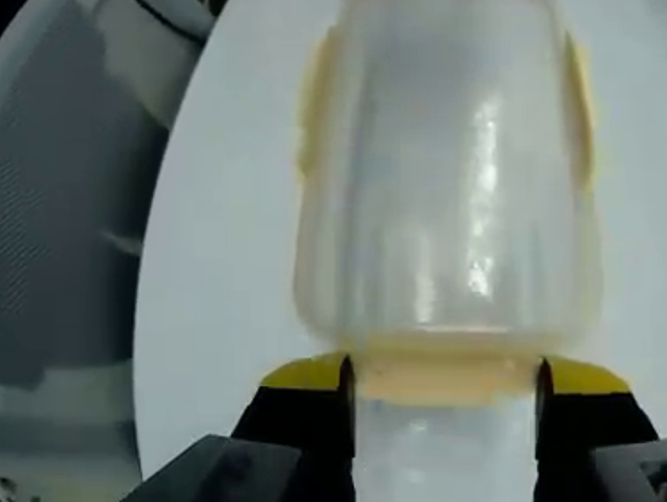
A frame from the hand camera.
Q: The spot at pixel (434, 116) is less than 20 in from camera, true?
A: yes
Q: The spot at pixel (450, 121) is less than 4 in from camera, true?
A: no
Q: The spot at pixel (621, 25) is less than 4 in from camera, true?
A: no
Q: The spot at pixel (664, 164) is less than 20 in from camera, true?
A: yes
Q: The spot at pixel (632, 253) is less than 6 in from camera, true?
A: no
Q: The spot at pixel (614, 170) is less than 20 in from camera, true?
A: yes
